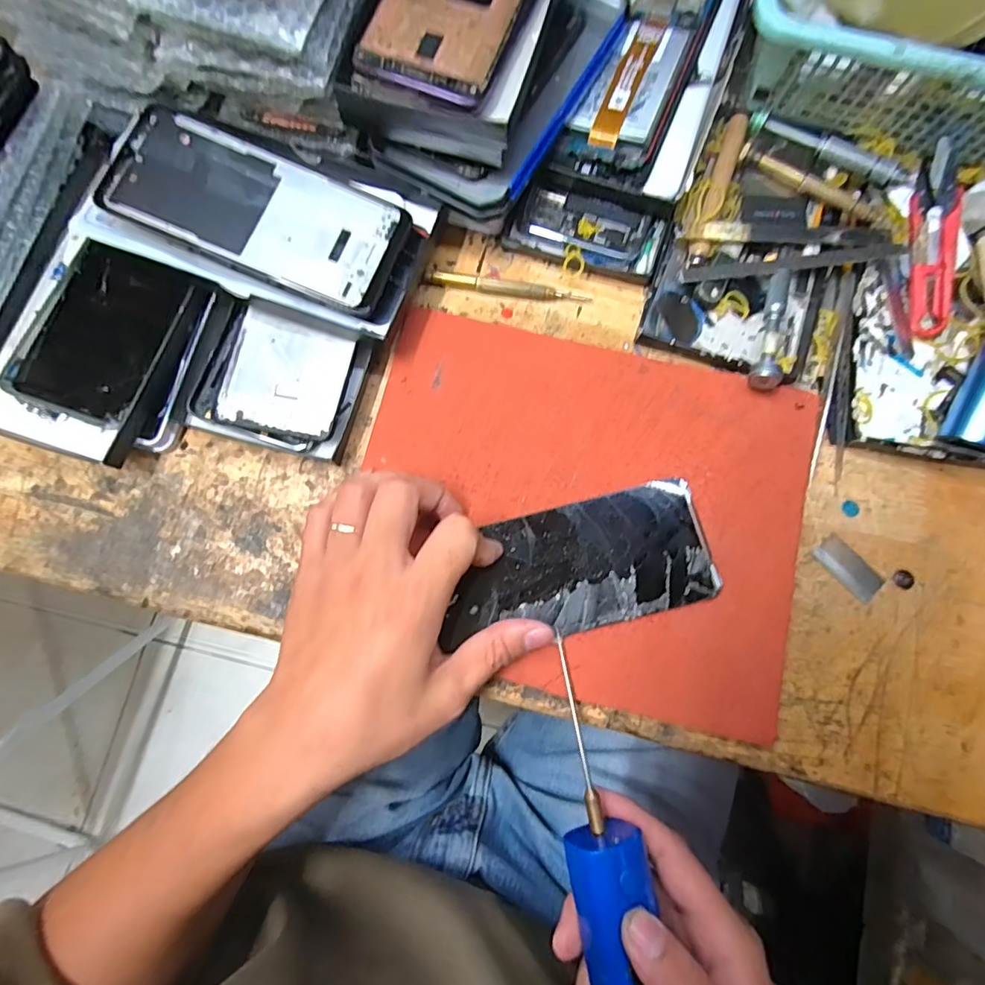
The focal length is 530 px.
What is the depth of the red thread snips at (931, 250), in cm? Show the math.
Edge pixels: (941, 137), (924, 340)
True size across the view ≈ 12.3 cm
Size in pixels = sqrt((941 - 924)^2 + (340 - 137)^2) = 204 px
Depth = focal length * true size / size in pixels = 530 * 12.3 / 204 = 32.0 cm
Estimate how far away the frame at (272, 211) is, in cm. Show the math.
Edge pixels: (113, 154), (388, 278)
True size across the view ≈ 17.1 cm
Size in pixels = sqrt((388 - 113)^2 + (278 - 154)^2) = 302 px
Depth = focal length * true size / size in pixels = 530 * 17.1 / 302 = 30.0 cm
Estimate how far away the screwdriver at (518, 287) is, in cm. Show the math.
Edge pixels: (425, 276), (591, 301)
True size across the view ≈ 10.7 cm
Size in pixels = sqrt((591 - 425)^2 + (301 - 276)^2) = 168 px
Depth = focal length * true size / size in pixels = 530 * 10.7 / 168 = 33.8 cm
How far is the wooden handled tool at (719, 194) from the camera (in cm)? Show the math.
Edge pixels: (738, 113), (695, 257)
True size across the view ≈ 9.3 cm
Size in pixels = sqrt((738 - 695)^2 + (257 - 113)^2) = 150 px
Depth = focal length * true size / size in pixels = 530 * 9.3 / 150 = 32.9 cm
